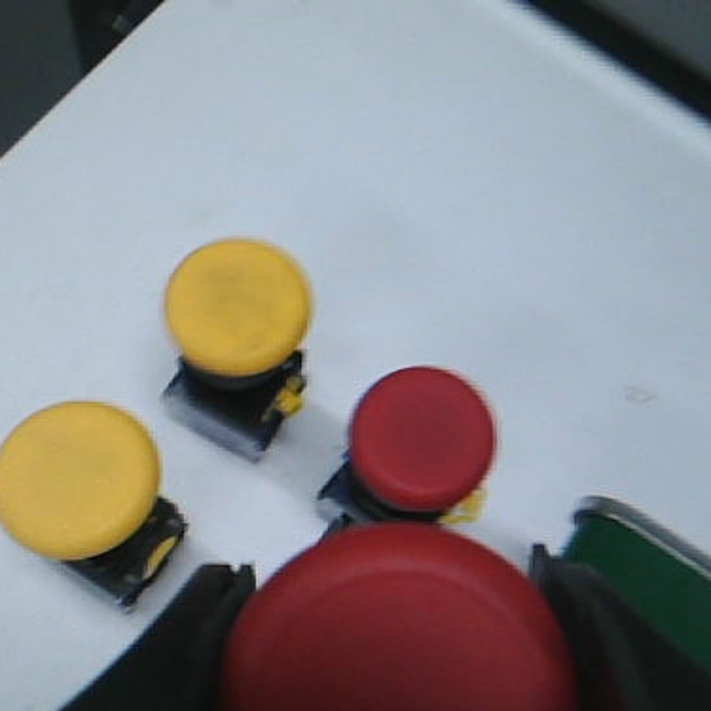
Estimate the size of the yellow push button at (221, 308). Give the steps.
True size: about 3.7 cm
Edges: (165, 308), (309, 308)
Apparent size = 309 - 165 = 144 px
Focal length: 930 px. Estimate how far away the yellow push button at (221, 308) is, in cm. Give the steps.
Depth = focal length * true size / apparent size = 930 * 3.7 / 144 = 23.9 cm
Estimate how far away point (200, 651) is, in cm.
9.7
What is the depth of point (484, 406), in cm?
23.9
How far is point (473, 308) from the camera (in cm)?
33.5
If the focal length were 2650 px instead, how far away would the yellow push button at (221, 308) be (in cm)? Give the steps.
Depth = focal length * true size / apparent size = 2650 * 3.7 / 144 = 68.1 cm
